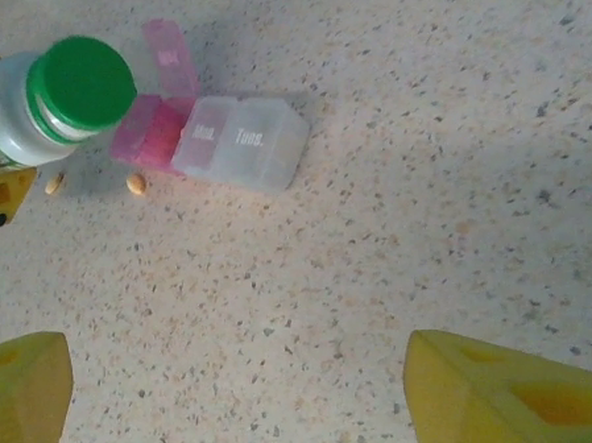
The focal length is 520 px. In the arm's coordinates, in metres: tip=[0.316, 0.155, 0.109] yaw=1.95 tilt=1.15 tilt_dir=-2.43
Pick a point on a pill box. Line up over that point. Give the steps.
Pill box: pixel (224, 137)
Spot straight below the gripper: (423, 416)
Offset right in the image: about -0.057 m
Offset up in the image: about 0.117 m
Image right, in the arm's axes = (cos(yaw), sin(yaw)) = (cos(1.95), sin(1.95)) = (-0.370, 0.929)
Image up, in the arm's axes = (-sin(yaw), cos(yaw)) = (-0.929, -0.370)
Move = offset right * image right + offset up * image up = -0.057 * (-0.370, 0.929) + 0.117 * (-0.929, -0.370) = (-0.088, -0.096) m
New position = tip + move = (0.316, 0.155) + (-0.088, -0.096) = (0.228, 0.059) m
Distance to move = sqrt((-0.088)^2 + (-0.096)^2) = 0.130 m
Lined up before moving (within 0.02 m)? 0.130 >= 0.02, so no
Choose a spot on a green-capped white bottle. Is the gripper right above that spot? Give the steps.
Green-capped white bottle: pixel (69, 95)
Spot straight below the gripper: (423, 416)
Offset right in the image: about -0.084 m
Offset up in the image: about 0.112 m
Image right, in the arm's axes = (cos(yaw), sin(yaw)) = (cos(1.95), sin(1.95)) = (-0.370, 0.929)
Image up, in the arm's axes = (-sin(yaw), cos(yaw)) = (-0.929, -0.370)
Move = offset right * image right + offset up * image up = -0.084 * (-0.370, 0.929) + 0.112 * (-0.929, -0.370) = (-0.073, -0.119) m
New position = tip + move = (0.316, 0.155) + (-0.073, -0.119) = (0.243, 0.036) m
Distance to move = sqrt((-0.073)^2 + (-0.119)^2) = 0.140 m
Lined up (within 0.02 m)? 0.140 >= 0.02, so no
